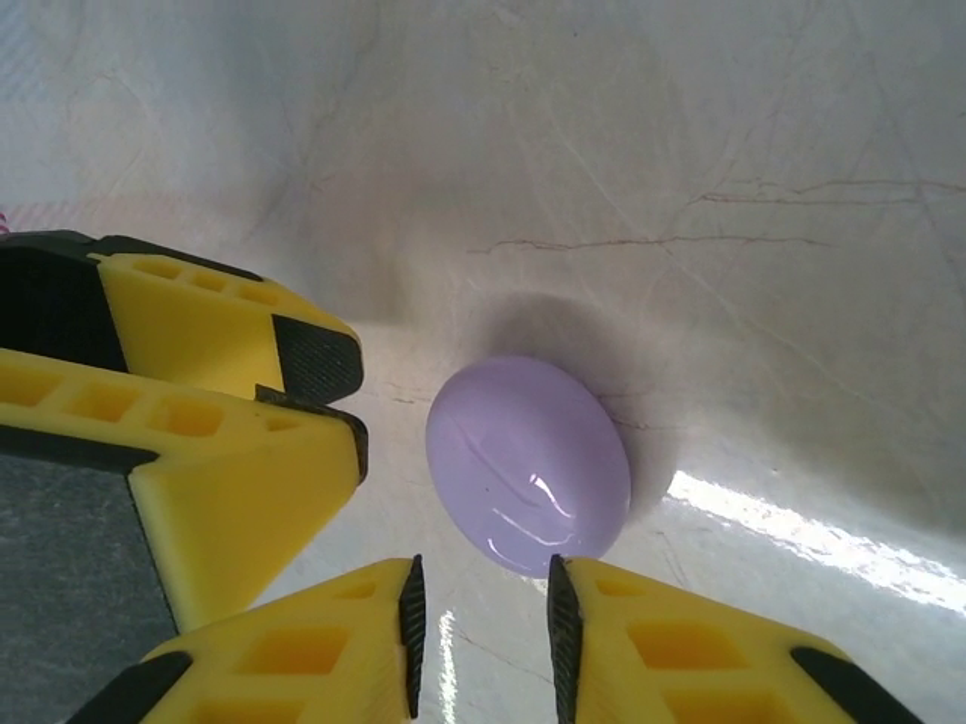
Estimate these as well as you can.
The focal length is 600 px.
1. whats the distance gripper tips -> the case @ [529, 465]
Close to 1.1 in.
